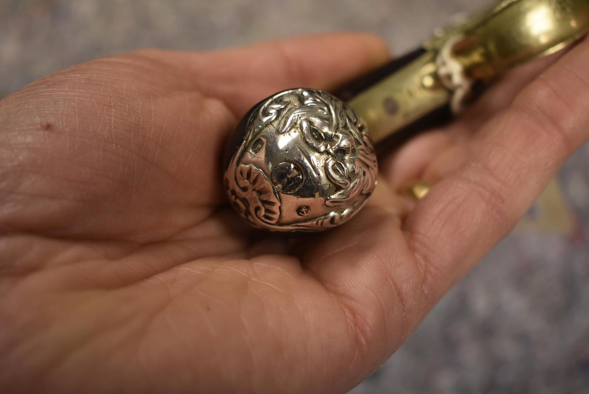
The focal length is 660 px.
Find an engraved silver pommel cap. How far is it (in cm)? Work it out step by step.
Position in the image: (299, 162)
Opposite edges: (224, 185), (371, 142)
Apparent size = √((371 − 224)² + (185 − 142)²) = 153 px
Actual size ≈ 3.3 cm
Depth = focal length × actual size ÷ apparent size = 660 × 3.3 ÷ 153 = 14.2 cm
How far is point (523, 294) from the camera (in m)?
0.205
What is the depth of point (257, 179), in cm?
14.2
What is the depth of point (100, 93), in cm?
13.7
